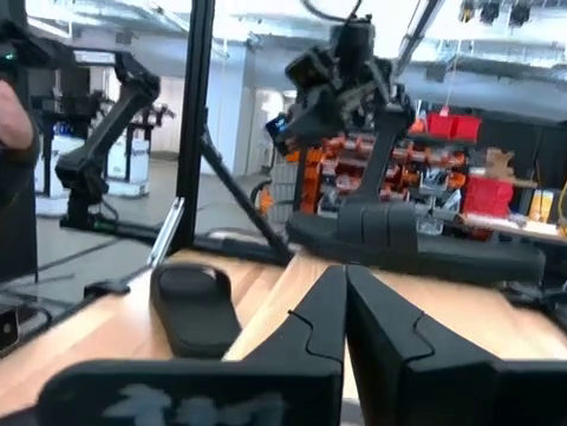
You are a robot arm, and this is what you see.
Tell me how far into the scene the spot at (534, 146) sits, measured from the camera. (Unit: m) The spot at (534, 146) is at a depth of 3.426 metres.
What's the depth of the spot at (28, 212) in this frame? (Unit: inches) The spot at (28, 212) lies at roughly 86.1 inches from the camera.
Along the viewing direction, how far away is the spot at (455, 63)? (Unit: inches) Relative to the camera, the spot at (455, 63) sits at a depth of 145.2 inches.
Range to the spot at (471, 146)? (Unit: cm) From where the picture was taken, the spot at (471, 146) is about 187.3 centimetres away.
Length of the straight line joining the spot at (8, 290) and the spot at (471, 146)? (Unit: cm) The 3D distance between the spot at (8, 290) and the spot at (471, 146) comes to 252.4 centimetres.
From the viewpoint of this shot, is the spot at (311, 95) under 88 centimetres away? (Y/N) Y
